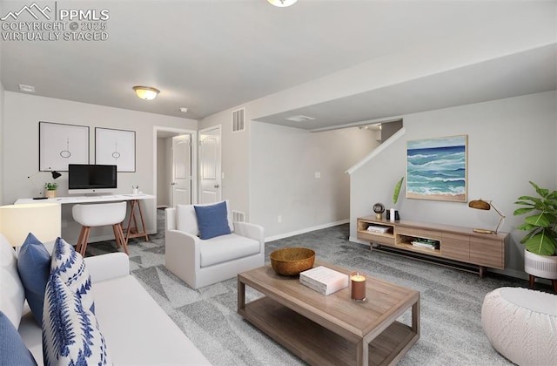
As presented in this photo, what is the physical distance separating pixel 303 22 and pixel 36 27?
7.33 ft

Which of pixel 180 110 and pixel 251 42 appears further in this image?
pixel 180 110

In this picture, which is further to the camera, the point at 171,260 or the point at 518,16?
the point at 171,260

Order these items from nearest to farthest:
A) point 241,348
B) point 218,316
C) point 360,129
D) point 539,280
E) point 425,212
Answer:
point 241,348 → point 218,316 → point 539,280 → point 425,212 → point 360,129

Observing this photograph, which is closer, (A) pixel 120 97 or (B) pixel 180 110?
(A) pixel 120 97

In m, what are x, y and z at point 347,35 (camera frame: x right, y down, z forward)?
(0.61, -1.29, 2.32)

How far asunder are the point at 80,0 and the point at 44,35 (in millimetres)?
769

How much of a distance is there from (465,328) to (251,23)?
9.62ft

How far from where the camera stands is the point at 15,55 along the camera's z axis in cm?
267

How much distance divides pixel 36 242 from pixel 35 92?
3747mm

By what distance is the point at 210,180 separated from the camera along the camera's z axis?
544 cm

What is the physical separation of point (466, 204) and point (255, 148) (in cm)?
316

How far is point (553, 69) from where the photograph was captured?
2.28m

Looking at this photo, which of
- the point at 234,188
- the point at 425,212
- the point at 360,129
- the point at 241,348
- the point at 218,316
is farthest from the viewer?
the point at 360,129

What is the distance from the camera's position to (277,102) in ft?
12.8

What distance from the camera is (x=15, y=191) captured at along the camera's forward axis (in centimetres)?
395

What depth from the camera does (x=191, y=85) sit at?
3566 millimetres

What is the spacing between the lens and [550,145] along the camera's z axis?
2.85m

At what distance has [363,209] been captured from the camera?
4.59m

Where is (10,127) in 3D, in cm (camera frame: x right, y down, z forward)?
(-393, -81, 388)

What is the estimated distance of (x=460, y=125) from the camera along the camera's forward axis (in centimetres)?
344

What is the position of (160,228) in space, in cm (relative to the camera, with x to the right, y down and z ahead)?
(-255, 99, 573)

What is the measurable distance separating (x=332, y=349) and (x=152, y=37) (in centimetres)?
282
